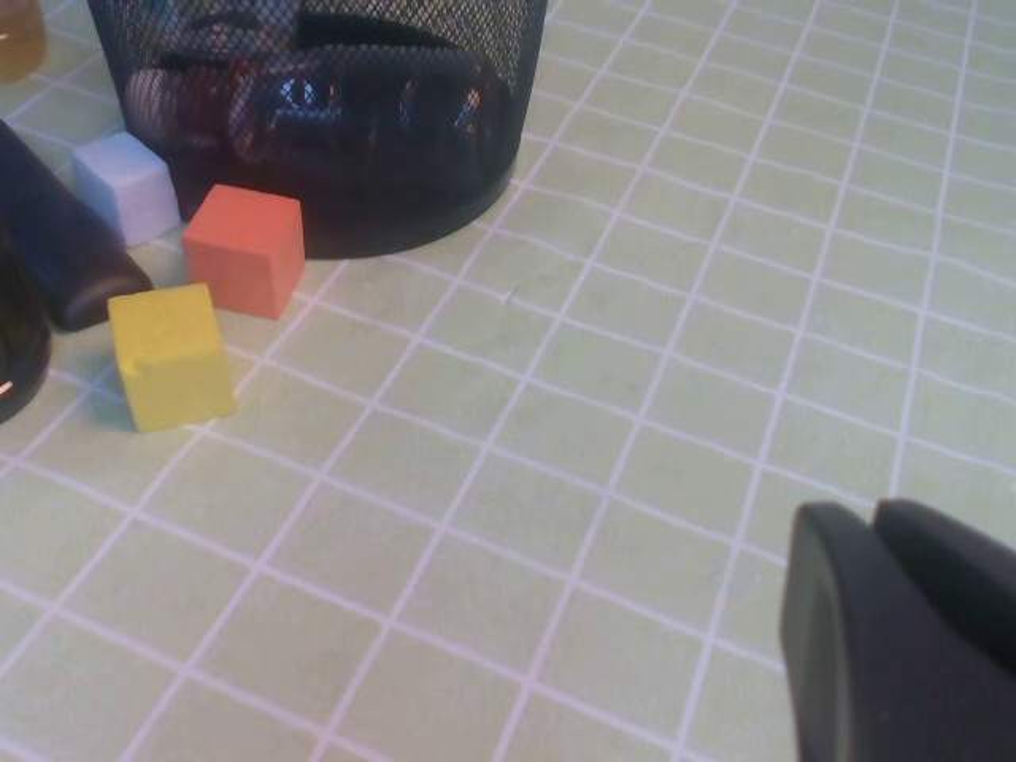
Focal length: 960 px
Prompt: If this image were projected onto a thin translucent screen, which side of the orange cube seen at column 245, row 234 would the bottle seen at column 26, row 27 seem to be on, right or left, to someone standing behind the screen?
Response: right

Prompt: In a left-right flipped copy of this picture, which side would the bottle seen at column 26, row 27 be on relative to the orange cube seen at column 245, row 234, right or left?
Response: right

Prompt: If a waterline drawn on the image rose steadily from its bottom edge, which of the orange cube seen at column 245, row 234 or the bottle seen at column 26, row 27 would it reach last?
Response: the bottle

